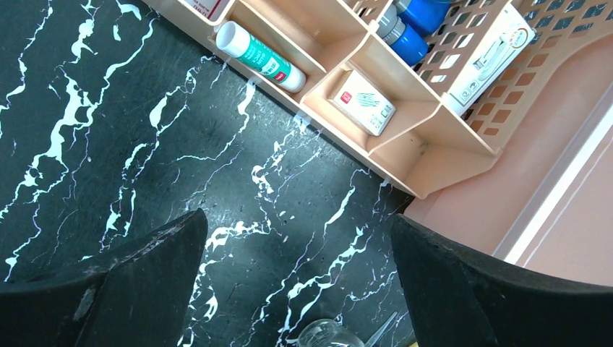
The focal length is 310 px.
> Tell the distance of the fingers tips to the peach file holder at (433, 151). Roughly is fine. Write numbers in words.
ten inches
